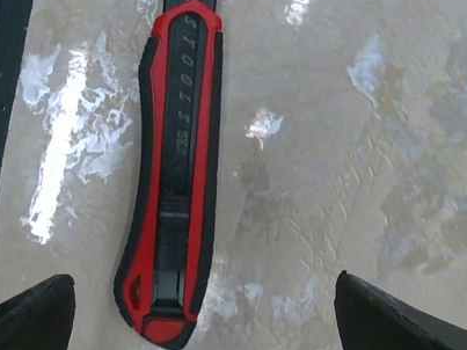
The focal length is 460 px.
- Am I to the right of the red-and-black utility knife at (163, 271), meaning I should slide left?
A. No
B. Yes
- B.
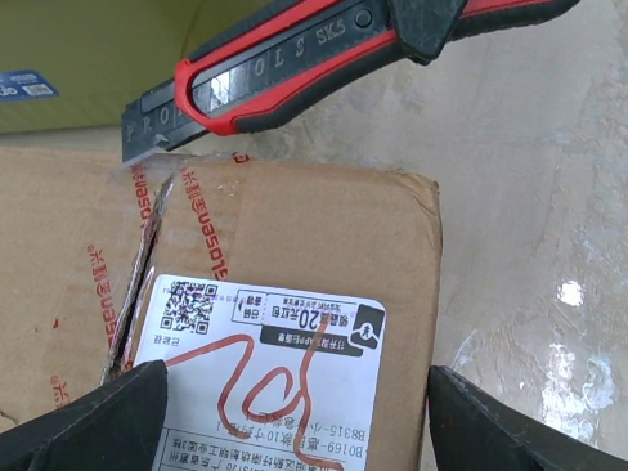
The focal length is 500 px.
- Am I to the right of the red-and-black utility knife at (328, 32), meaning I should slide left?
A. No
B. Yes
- A.
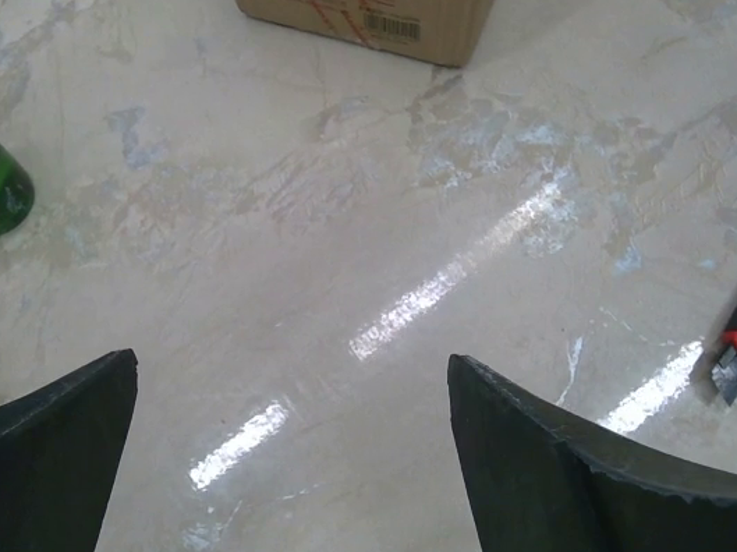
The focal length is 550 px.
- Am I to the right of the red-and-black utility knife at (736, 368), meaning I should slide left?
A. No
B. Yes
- A.
